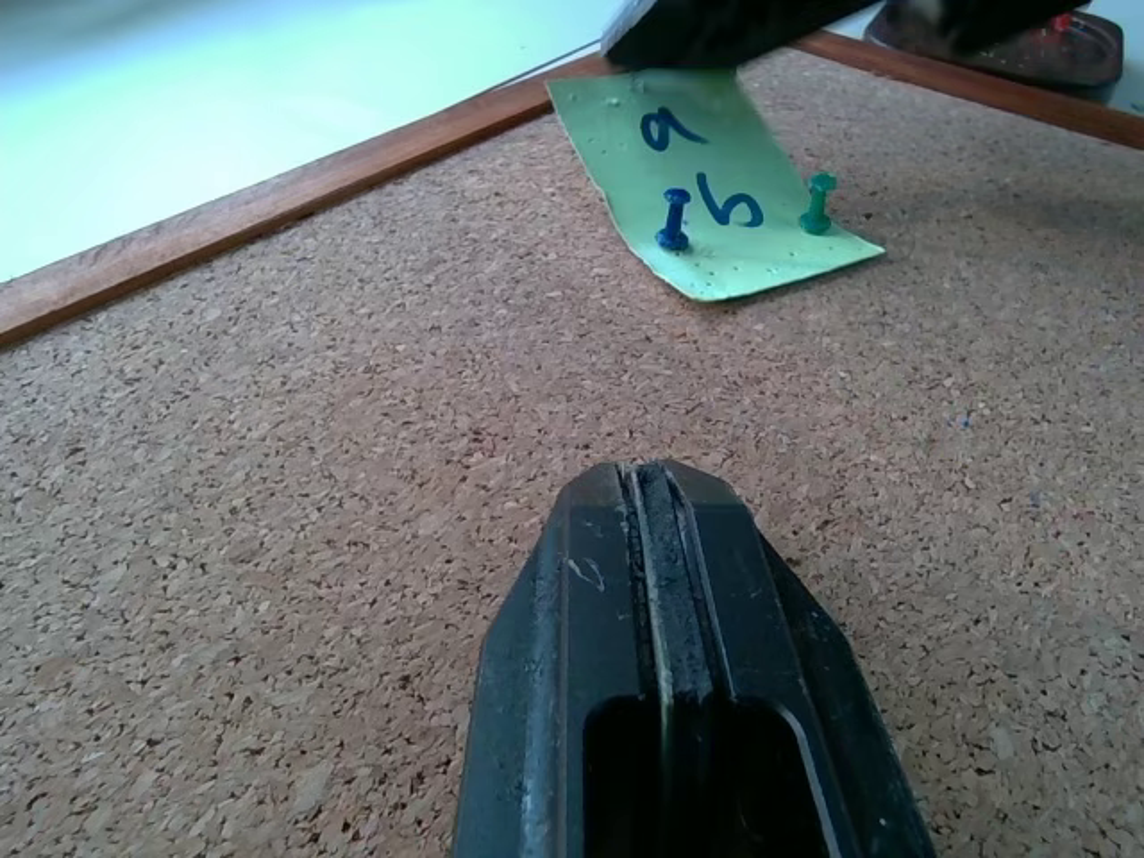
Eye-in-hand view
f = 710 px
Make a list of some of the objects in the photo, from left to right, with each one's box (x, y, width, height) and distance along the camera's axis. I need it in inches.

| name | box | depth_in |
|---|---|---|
| cork board | [0, 54, 1144, 802] | 4.3 |
| green sticky note | [549, 72, 334, 230] | 7.1 |
| blue push pin | [656, 188, 36, 64] | 6.3 |
| green push pin | [799, 173, 38, 63] | 6.5 |
| dark brown tray | [863, 7, 261, 93] | 9.9 |

